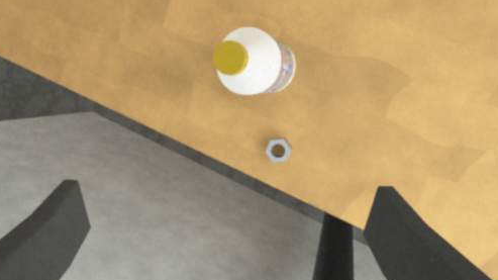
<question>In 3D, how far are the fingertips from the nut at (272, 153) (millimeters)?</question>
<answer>362 mm</answer>
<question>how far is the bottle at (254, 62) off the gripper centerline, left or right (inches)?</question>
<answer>right 1.0 in</answer>
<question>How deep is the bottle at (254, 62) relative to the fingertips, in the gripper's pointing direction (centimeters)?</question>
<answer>22.7 cm</answer>
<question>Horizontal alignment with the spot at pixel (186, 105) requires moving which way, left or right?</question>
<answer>left</answer>
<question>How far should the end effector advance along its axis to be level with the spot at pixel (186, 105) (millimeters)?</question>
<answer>397 mm</answer>
